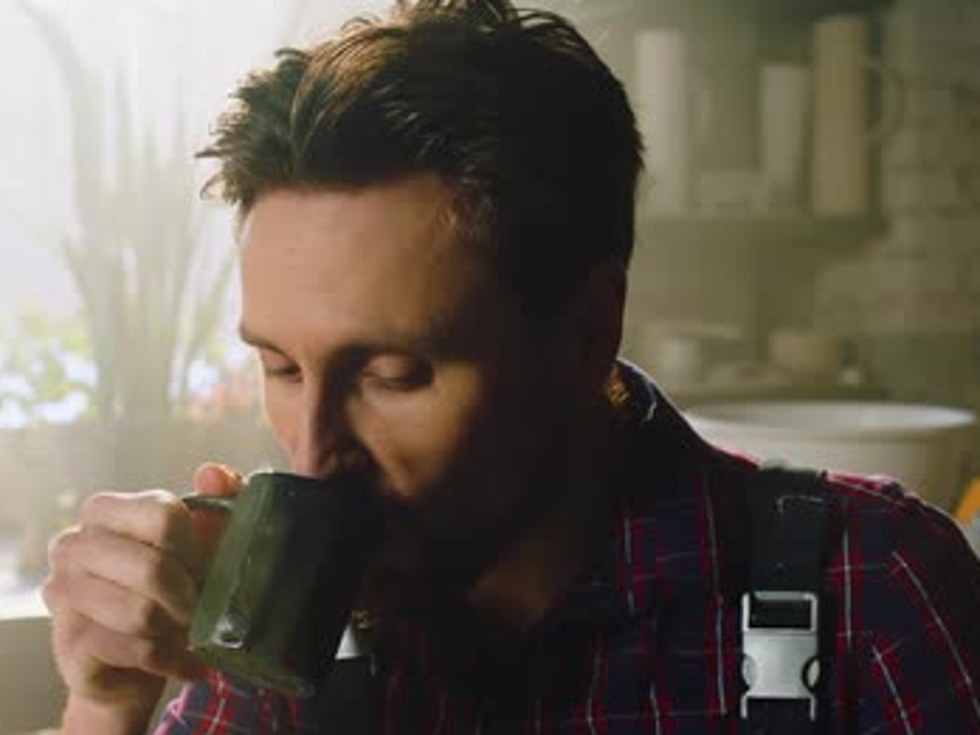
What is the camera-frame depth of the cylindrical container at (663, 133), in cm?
360.2
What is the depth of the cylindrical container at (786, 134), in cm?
385.0
